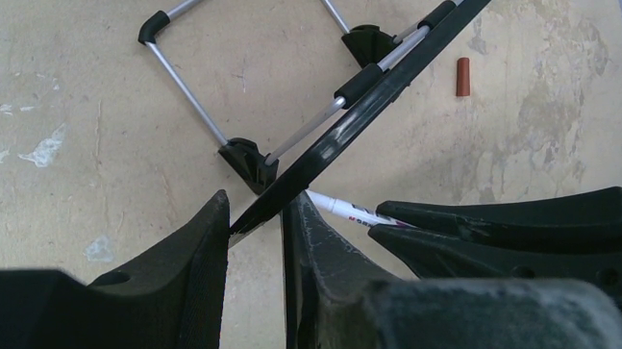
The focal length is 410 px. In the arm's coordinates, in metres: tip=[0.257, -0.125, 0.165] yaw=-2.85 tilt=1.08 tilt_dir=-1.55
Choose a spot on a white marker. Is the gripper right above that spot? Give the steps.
White marker: at (342, 209)
Going straight down, the gripper lands at: (172, 195)
Gap right in the image ≈ 0.087 m
Gap up in the image ≈ -0.007 m
Image right, in the arm's axes = (cos(yaw), sin(yaw)) = (cos(-2.85), sin(-2.85)) = (-0.958, -0.287)
Image up, in the arm's axes = (-sin(yaw), cos(yaw)) = (0.287, -0.958)
Move = gap right · image right + gap up · image up = 0.087 · (-0.958, -0.287) + (-0.007) · (0.287, -0.958) = (-0.085, -0.018) m
Target = tip + move = (0.257, -0.125) + (-0.085, -0.018) = (0.172, -0.143) m
Length of the move = √((-0.085)² + (-0.018)²) = 0.087 m
Lined up (within 0.02 m)? 0.087 ≥ 0.02, so no
